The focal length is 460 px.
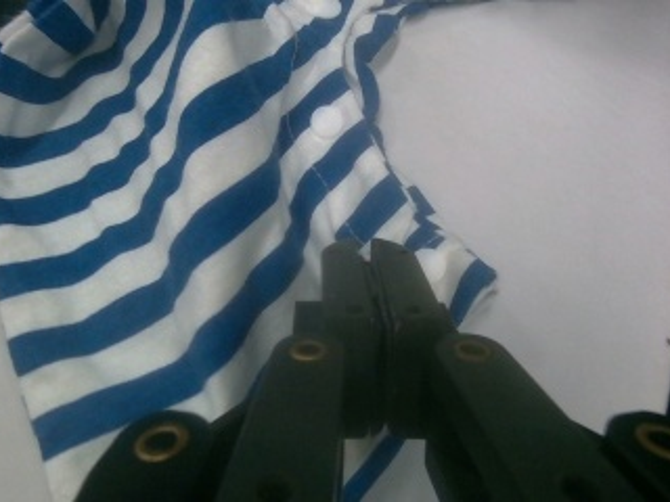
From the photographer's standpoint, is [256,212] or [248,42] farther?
[248,42]

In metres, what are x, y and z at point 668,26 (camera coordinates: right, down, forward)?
(0.125, -0.084, 0.173)

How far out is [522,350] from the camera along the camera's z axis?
11.8cm

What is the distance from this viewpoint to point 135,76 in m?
0.146

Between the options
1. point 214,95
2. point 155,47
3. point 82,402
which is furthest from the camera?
point 155,47

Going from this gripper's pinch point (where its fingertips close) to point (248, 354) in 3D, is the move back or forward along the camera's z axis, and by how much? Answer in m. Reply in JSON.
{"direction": "back", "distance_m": 0.018}

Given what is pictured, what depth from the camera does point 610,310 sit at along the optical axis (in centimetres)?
12.3

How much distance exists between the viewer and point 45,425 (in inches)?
3.48

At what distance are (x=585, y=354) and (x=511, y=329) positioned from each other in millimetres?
20

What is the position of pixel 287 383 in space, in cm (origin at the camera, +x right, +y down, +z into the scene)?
(-0.7, 1.9, 6.4)

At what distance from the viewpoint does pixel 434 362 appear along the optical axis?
7.1 centimetres

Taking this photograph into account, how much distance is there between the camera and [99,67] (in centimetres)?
14.8

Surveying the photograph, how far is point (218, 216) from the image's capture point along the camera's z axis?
9.9 centimetres

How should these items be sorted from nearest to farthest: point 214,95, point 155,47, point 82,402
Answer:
point 82,402, point 214,95, point 155,47

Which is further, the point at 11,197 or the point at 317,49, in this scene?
the point at 317,49

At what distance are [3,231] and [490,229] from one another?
12.8 cm

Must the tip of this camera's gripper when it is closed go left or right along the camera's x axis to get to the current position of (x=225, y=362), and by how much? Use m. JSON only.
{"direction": "left", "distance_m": 0.028}

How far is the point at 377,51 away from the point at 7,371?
0.438ft

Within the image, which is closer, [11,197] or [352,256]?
[352,256]

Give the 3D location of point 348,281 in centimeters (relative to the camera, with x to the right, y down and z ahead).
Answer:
(0.3, 0.6, 8.8)

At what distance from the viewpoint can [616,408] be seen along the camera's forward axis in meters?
0.114

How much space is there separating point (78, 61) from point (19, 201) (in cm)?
5.3

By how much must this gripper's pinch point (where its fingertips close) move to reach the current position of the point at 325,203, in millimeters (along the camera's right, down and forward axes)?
(-8, -19, 1)

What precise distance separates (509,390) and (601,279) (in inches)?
3.21

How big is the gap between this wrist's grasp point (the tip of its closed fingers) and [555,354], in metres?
0.054

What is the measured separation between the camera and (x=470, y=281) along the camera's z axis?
0.102 m
